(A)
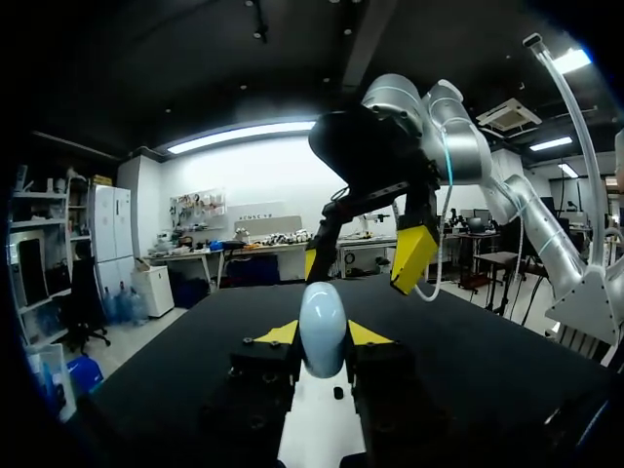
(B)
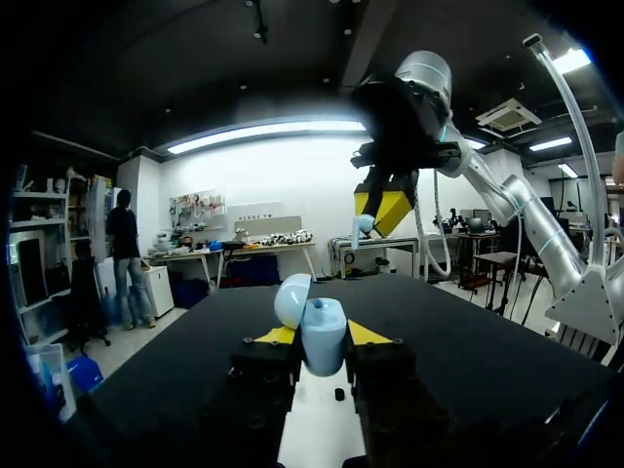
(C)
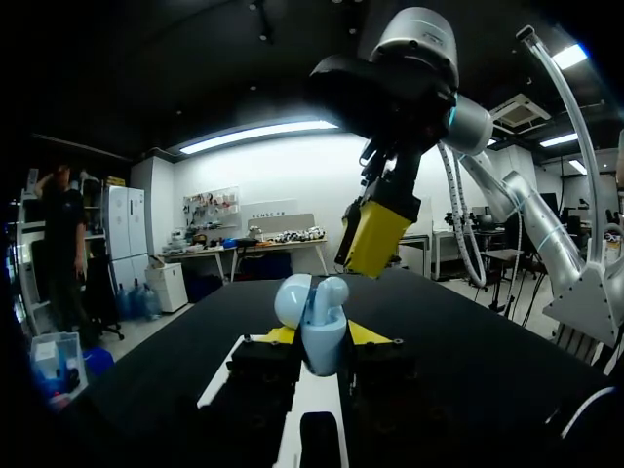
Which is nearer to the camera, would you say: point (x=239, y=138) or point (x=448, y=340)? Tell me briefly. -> Going with point (x=448, y=340).
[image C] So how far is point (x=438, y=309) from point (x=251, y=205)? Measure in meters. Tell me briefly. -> 3.19 metres or so.
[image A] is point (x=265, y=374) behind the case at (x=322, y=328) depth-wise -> No.
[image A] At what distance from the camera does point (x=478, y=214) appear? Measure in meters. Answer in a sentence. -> The camera is 3.14 metres from point (x=478, y=214).
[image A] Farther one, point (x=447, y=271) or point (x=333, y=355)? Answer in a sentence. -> It would be point (x=447, y=271).
